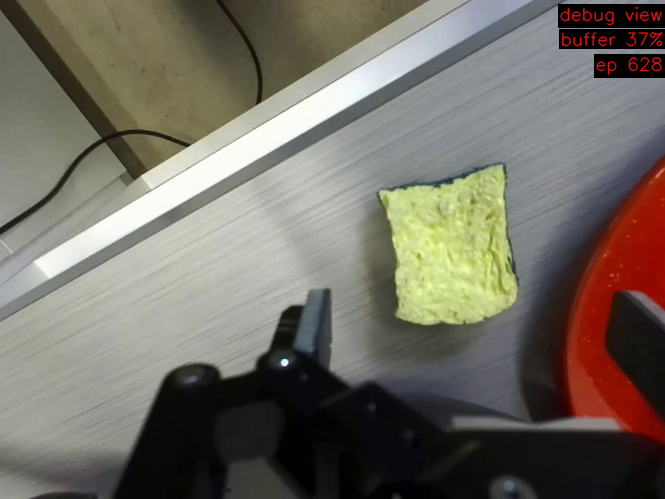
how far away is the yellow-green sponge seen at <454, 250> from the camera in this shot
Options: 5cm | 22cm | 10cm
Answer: 22cm
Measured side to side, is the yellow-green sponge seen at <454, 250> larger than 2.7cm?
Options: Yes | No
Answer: Yes
